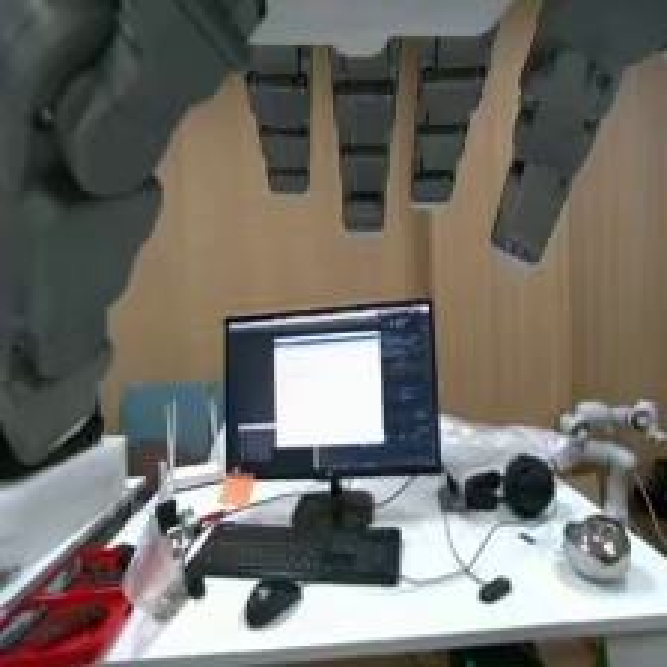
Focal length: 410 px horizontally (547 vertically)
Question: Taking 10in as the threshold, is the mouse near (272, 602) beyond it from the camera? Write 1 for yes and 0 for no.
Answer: 1

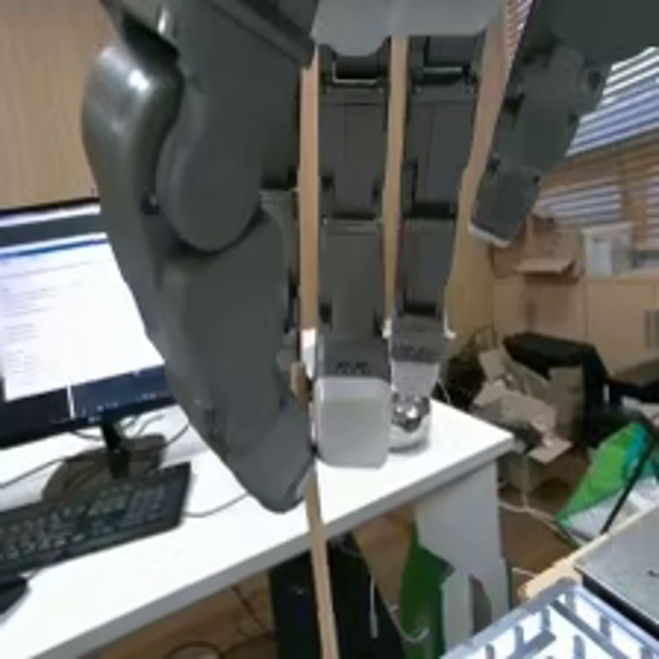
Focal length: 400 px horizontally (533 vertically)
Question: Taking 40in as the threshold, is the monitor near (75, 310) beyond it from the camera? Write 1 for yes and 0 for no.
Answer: 0

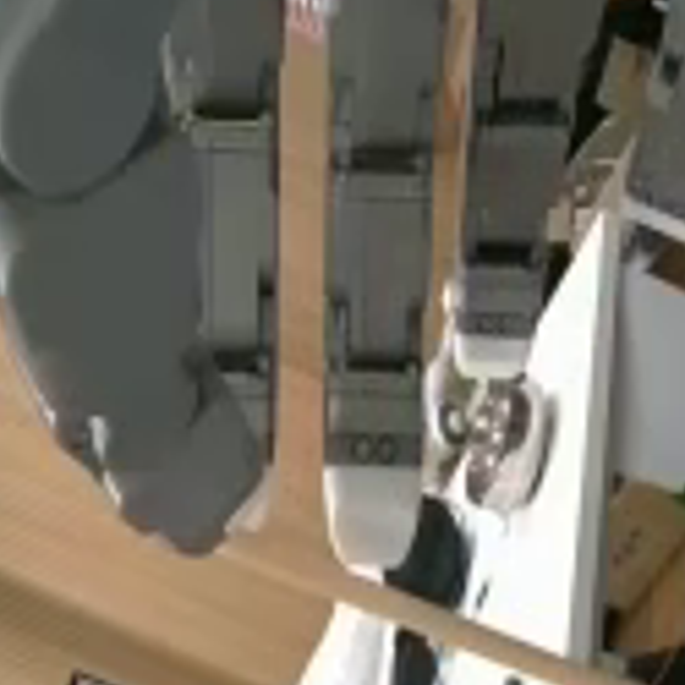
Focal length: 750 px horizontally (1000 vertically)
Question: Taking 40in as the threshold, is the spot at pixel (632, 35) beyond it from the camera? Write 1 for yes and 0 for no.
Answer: 1

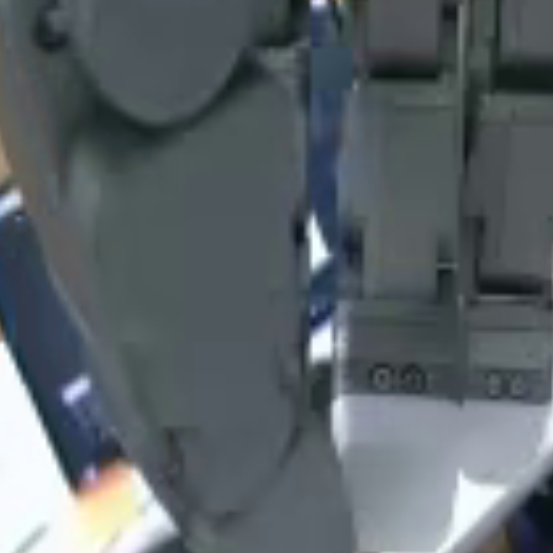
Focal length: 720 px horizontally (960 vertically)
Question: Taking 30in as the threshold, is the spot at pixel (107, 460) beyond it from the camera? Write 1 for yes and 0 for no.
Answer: 1

